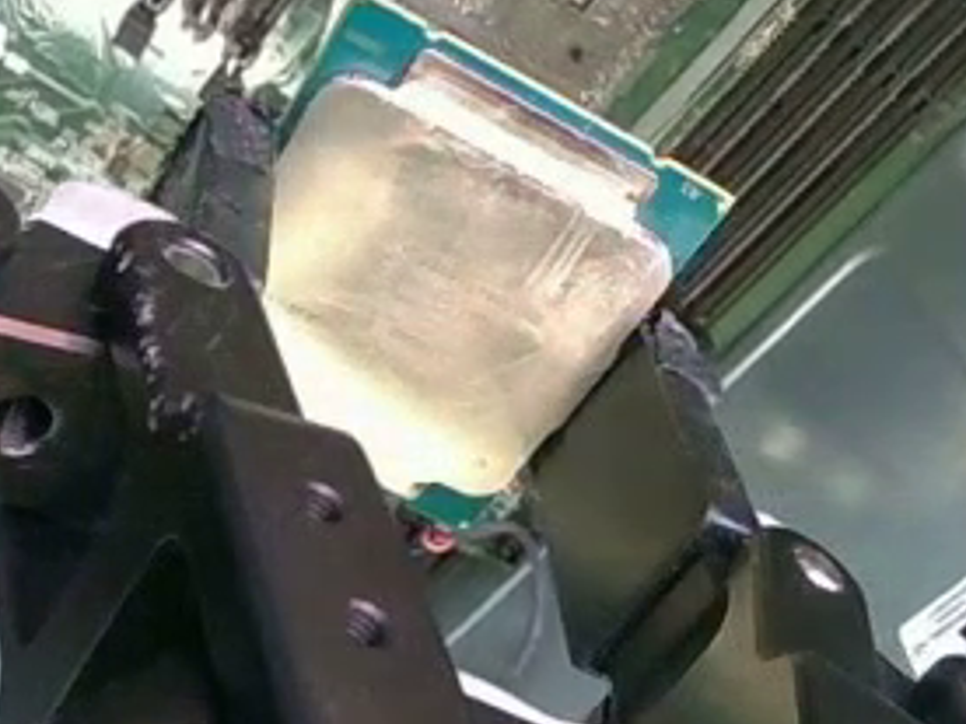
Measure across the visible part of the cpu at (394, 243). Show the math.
Actual size ≈ 4.2 cm
Opposite edges: (274, 172), (606, 368)
Size in pixels = √((606 - 274)² + (368 - 172)²) = 386 px
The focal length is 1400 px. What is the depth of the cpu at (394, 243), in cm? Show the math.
Depth = focal length × actual size / size in pixels = 1400 × 4.2 / 386 = 15.2 cm
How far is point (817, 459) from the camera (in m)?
0.290
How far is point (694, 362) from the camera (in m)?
0.148
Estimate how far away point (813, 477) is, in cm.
28.8
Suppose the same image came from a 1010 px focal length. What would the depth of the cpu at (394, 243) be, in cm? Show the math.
Depth = focal length × actual size / size in pixels = 1010 × 4.2 / 386 = 11.0 cm
